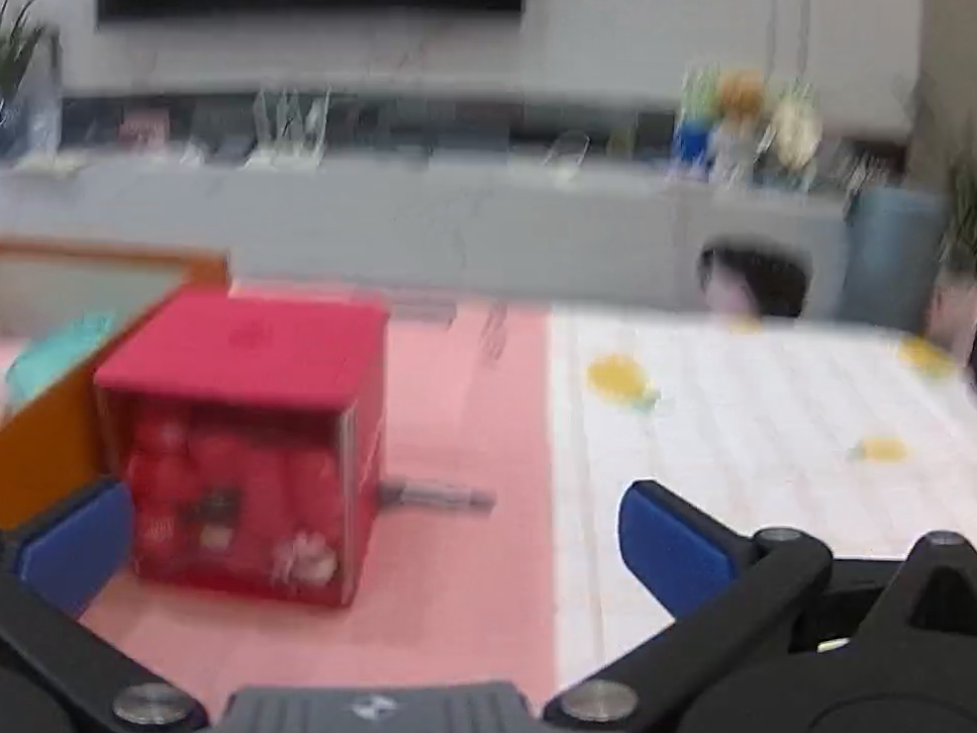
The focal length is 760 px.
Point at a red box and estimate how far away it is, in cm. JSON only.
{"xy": [240, 415], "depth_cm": 32.7}
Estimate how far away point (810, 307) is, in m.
1.73
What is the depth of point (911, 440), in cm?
46.4
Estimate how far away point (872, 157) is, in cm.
181.9
